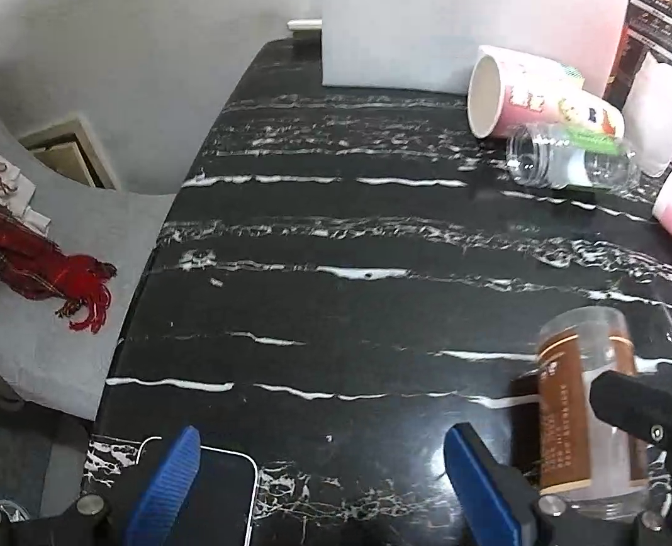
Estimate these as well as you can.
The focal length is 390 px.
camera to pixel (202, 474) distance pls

176 millimetres

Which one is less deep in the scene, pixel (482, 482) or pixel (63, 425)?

pixel (482, 482)

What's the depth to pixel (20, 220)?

581 millimetres

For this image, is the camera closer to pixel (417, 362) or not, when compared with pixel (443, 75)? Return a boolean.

true

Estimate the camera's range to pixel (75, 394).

513 millimetres

